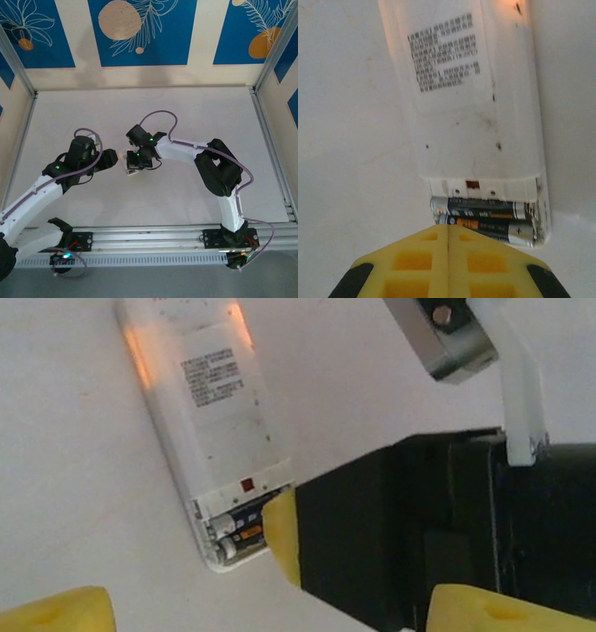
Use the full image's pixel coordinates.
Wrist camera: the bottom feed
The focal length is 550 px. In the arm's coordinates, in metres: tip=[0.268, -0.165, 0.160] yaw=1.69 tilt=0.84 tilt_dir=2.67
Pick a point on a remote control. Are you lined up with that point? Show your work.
Remote control: pixel (213, 402)
Spot straight below the gripper: (77, 568)
Error right in the image ≈ 0.048 m
Error up in the image ≈ 0.068 m
Image right, in the arm's axes = (cos(yaw), sin(yaw)) = (cos(1.69), sin(1.69)) = (-0.119, 0.993)
Image up, in the arm's axes = (-sin(yaw), cos(yaw)) = (-0.993, -0.119)
Move = error right × image right + error up × image up = 0.048 × (-0.119, 0.993) + 0.068 × (-0.993, -0.119) = (-0.073, 0.040) m
New position = tip + move = (0.268, -0.165) + (-0.073, 0.040) = (0.195, -0.125) m
Length of the move = √((-0.073)² + 0.040²) = 0.083 m
Lined up (within 0.02 m)? 0.083 ≥ 0.02, so no
